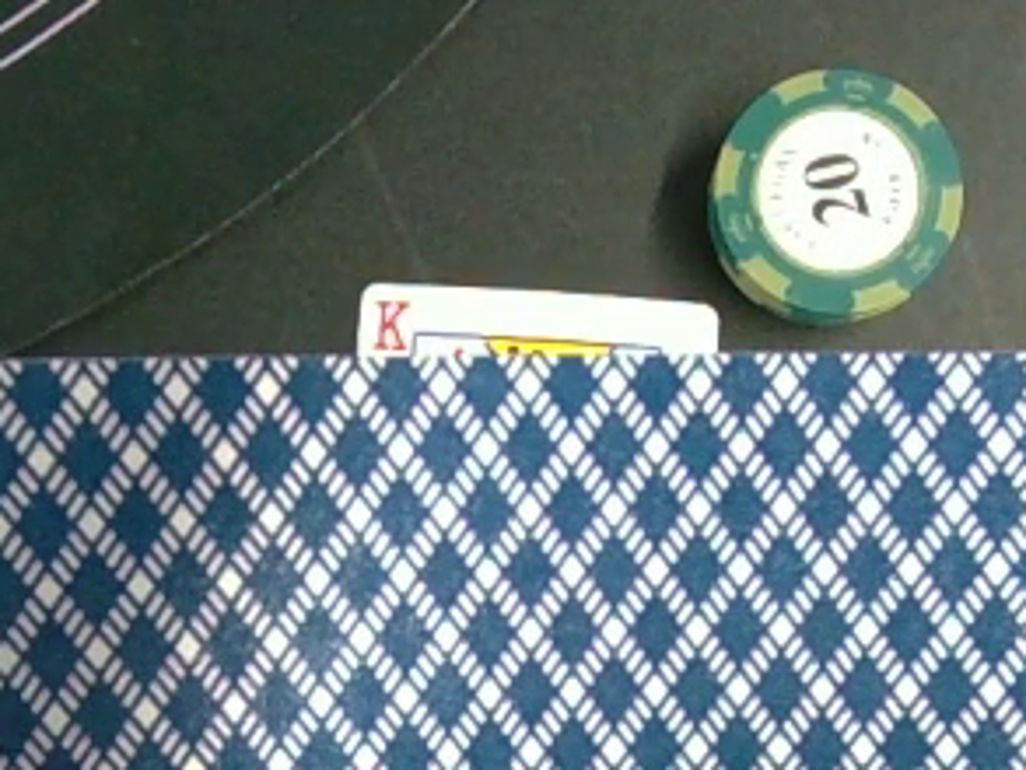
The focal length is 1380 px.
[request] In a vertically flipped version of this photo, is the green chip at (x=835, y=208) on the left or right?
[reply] right
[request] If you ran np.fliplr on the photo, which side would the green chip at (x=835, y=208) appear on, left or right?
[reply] left
